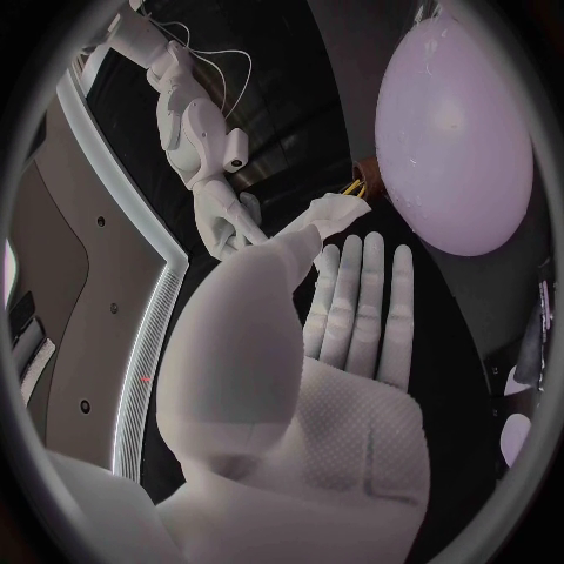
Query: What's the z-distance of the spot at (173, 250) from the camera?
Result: Approximately 52.8 inches.
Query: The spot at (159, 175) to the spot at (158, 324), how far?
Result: They're about 40.5 inches apart.
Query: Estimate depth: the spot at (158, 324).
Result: That's 44.0 inches.
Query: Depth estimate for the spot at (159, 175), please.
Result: About 38.5 inches from the camera.
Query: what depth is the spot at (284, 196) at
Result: Depth: 45.2 inches.
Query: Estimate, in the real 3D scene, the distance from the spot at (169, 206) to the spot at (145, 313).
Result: 31.2 inches
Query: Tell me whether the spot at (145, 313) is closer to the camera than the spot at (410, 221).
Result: no
